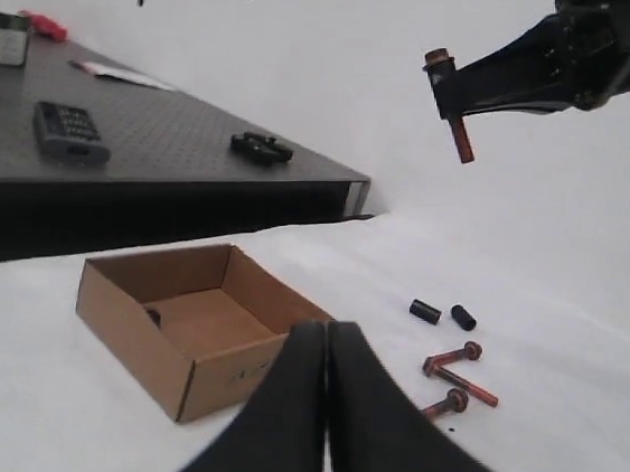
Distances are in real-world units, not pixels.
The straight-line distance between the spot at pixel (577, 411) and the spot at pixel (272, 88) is 35.3in.
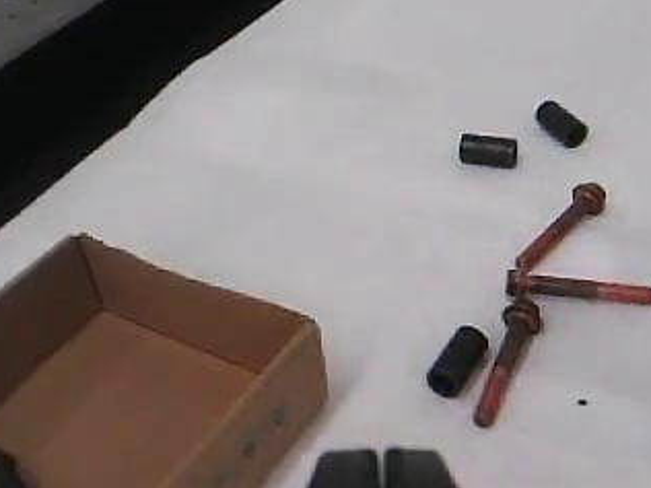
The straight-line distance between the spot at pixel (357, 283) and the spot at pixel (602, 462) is 6.7in.
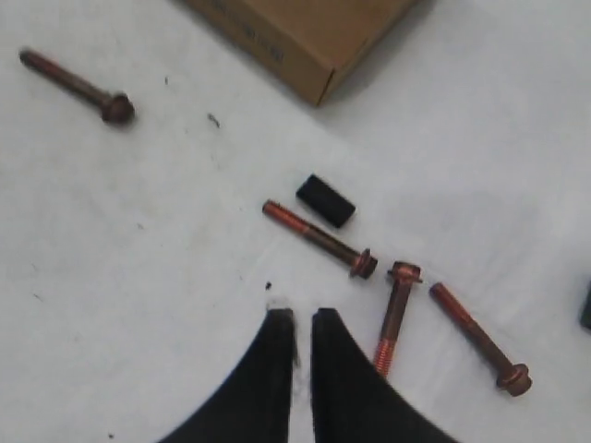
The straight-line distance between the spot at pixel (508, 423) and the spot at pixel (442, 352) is 2.2in.
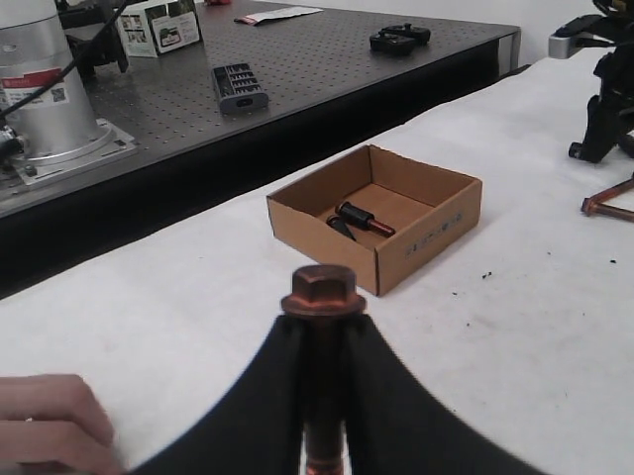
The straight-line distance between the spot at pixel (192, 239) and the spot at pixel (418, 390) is 18.4in.
